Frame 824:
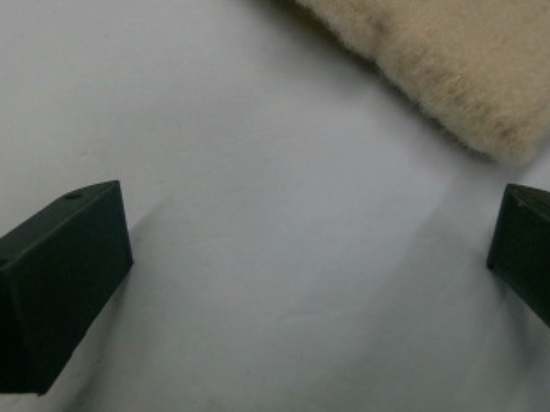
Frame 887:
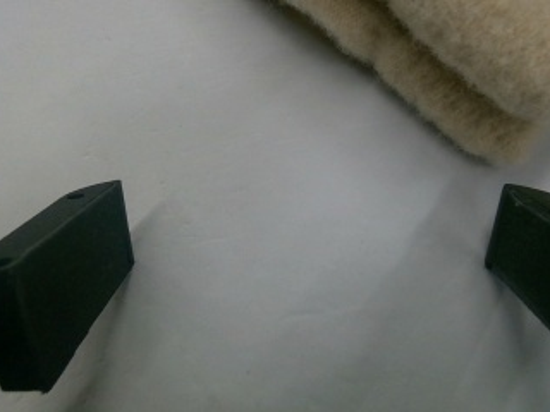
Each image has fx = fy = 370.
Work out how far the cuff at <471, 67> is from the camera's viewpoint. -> 8.7 centimeters
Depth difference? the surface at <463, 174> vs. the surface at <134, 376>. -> 2.3 centimeters
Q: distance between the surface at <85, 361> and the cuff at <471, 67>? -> 11.5 centimeters
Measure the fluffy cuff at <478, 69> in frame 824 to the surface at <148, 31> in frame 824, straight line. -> 10.9 centimeters
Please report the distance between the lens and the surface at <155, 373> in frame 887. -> 8.8 centimeters
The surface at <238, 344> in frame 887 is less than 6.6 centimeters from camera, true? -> no
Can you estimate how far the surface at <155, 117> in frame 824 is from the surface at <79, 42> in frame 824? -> 4.4 centimeters
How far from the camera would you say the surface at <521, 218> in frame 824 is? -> 7.5 centimeters
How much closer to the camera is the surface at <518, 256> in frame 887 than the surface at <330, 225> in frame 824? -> 2.6 centimeters
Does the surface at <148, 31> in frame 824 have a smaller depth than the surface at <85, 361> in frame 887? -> no
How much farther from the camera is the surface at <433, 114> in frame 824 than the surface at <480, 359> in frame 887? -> 2.5 centimeters
